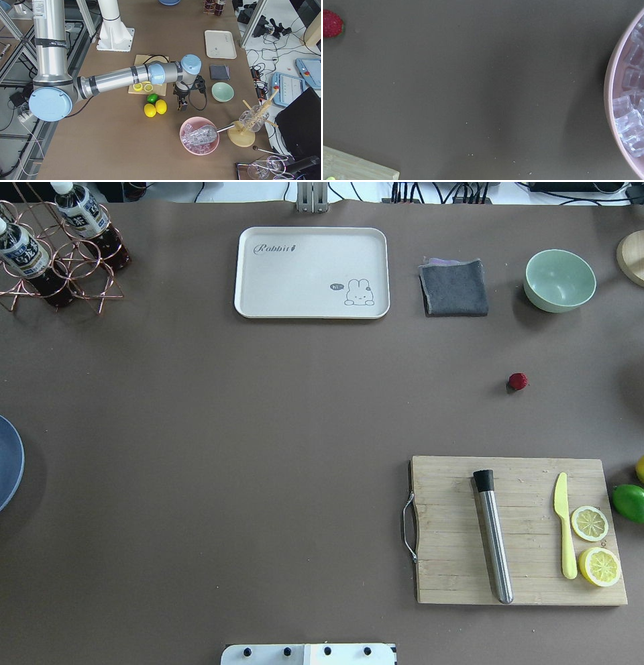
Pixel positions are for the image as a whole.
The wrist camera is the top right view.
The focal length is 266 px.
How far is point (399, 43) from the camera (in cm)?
32.1
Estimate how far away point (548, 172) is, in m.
0.32
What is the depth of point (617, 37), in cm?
30.1
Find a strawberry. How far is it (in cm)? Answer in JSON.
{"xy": [329, 23], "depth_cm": 30.3}
